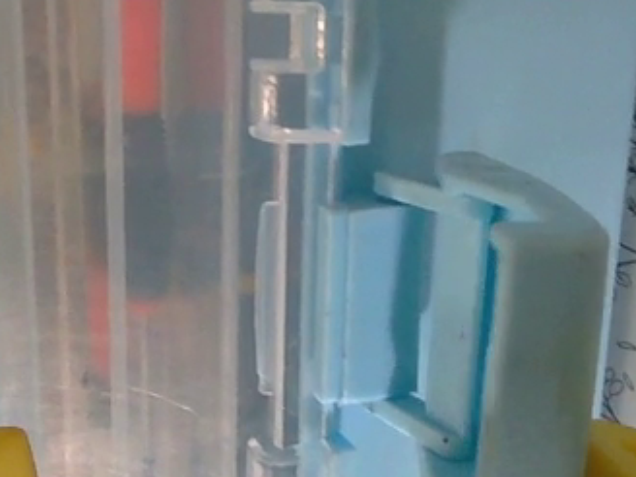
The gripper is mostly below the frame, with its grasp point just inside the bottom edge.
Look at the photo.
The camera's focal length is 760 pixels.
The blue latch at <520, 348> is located 3.5 cm from the end effector's fingertips.
